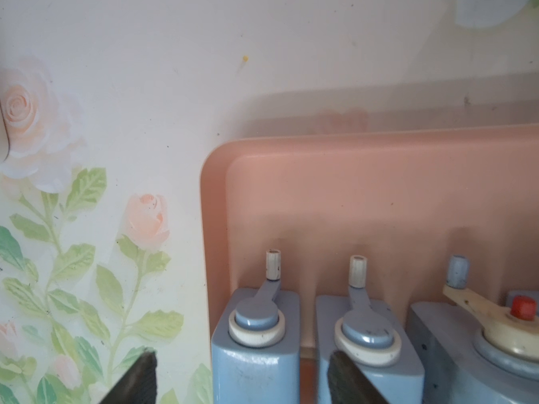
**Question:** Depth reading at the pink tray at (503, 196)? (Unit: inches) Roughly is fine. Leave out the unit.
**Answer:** 7

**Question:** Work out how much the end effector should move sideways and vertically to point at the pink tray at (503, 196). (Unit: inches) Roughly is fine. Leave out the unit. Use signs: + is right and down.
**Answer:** [7, -1]

